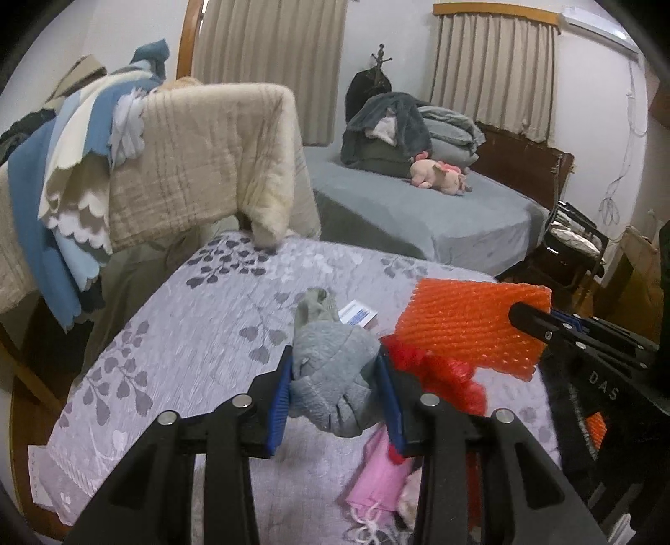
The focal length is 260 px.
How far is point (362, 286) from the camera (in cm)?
38.8
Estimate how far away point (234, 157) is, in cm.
40.9
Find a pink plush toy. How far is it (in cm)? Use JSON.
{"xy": [429, 173], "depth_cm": 112.8}
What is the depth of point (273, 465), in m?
0.174
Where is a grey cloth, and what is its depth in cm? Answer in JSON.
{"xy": [333, 390], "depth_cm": 10.0}
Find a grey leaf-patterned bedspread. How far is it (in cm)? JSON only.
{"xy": [217, 326], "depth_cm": 29.1}
